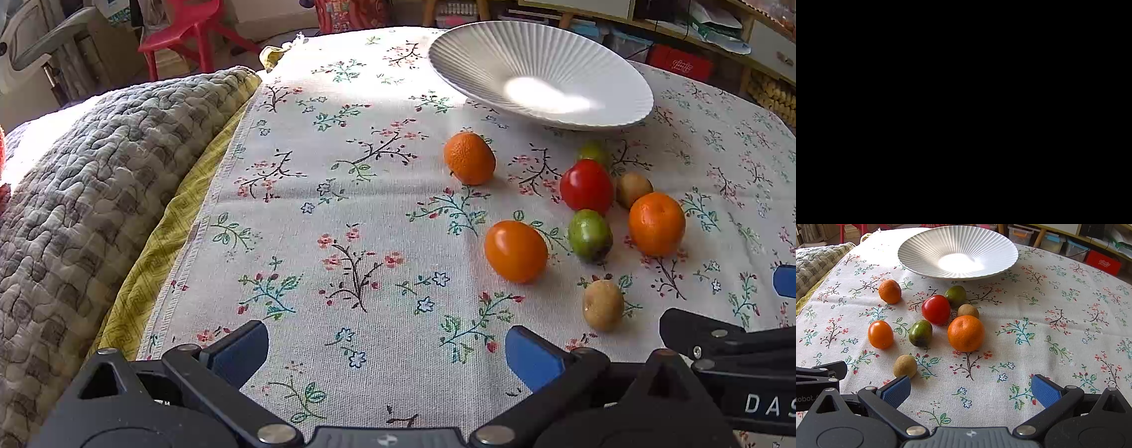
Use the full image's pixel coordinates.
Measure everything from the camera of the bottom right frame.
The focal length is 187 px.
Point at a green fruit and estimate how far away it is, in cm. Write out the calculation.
Location: (920, 333)
Endpoints: (920, 320), (920, 347)
Size in pixels = 347 - 320 = 27 px
Real size: about 3.1 cm
Distance from the camera = focal length * real size / size in pixels = 187 * 3.1 / 27 = 21.5 cm
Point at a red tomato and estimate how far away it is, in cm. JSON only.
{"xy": [936, 309], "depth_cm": 22.3}
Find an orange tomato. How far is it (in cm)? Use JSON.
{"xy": [880, 334], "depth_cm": 19.6}
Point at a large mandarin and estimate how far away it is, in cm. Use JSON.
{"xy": [965, 333], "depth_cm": 19.2}
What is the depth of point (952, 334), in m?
0.20
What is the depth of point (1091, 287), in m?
0.33
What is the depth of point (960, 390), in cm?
18.3
